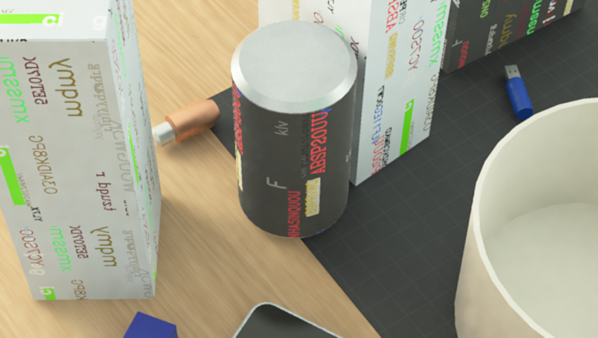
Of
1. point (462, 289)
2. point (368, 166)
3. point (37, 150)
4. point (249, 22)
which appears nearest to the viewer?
point (37, 150)

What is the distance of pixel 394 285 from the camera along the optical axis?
0.635 meters

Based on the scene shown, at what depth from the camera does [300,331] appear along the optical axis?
60.8 cm

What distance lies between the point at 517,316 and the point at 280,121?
0.503ft

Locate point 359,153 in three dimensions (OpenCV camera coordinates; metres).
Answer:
(0.035, -0.009, 0.651)

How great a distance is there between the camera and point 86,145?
0.516 metres

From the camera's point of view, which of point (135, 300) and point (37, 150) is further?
point (135, 300)

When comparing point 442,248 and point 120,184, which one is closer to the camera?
point 120,184

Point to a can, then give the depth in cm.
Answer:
[293,126], 56.7 cm

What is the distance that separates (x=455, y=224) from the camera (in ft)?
2.169

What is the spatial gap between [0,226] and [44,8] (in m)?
0.224

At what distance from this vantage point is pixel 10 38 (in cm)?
46.1

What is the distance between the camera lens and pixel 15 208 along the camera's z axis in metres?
0.556

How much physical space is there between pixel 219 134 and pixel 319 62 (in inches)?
5.71

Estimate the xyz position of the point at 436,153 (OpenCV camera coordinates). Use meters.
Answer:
(0.086, -0.009, 0.693)

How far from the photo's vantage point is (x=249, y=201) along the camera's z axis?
2.098 feet

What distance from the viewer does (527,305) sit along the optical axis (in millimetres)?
623

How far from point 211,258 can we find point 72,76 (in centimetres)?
19.7
